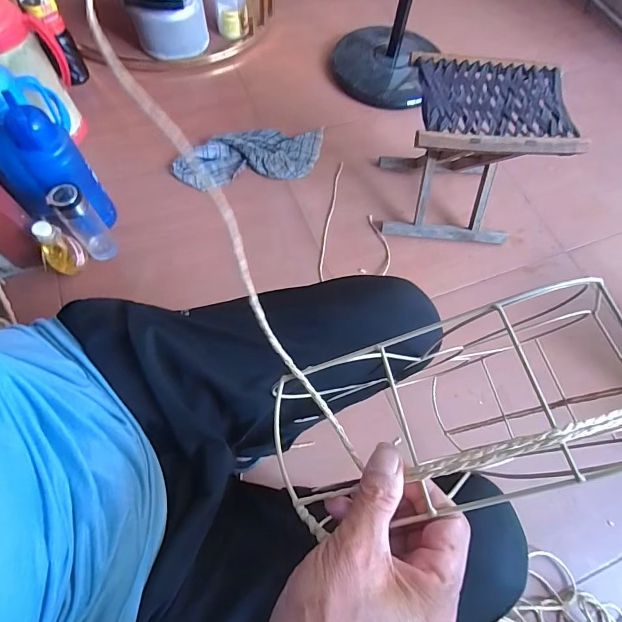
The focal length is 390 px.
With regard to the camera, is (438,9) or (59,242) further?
(438,9)

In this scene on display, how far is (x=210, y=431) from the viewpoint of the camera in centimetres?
36.1

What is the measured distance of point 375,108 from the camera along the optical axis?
44.16 inches

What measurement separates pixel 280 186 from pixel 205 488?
825 millimetres

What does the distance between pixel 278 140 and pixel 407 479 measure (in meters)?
0.998

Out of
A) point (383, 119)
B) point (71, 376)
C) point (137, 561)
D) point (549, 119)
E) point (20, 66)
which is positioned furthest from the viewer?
point (383, 119)

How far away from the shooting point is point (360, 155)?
1.066 meters

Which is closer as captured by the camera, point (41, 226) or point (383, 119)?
point (41, 226)

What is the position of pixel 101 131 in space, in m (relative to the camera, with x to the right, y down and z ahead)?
(-0.567, -0.488, 1.048)

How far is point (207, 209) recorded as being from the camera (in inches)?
38.42

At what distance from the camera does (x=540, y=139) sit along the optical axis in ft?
2.321

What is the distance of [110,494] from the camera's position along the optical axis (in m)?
0.288

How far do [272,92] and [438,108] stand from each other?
2.195 feet

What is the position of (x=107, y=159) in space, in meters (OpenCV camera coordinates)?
(-0.544, -0.405, 1.035)

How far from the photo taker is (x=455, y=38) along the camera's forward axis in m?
1.503

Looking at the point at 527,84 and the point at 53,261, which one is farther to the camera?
the point at 53,261

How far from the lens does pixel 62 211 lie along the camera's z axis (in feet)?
2.475

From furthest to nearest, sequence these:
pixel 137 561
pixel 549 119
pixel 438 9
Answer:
pixel 438 9 > pixel 549 119 > pixel 137 561

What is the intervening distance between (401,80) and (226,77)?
22.20 inches

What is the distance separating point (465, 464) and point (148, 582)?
0.255 meters

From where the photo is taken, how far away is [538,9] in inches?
56.27

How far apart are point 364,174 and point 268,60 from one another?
55.6 centimetres

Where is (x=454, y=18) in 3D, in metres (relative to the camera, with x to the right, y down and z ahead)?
(0.561, -1.143, 1.511)
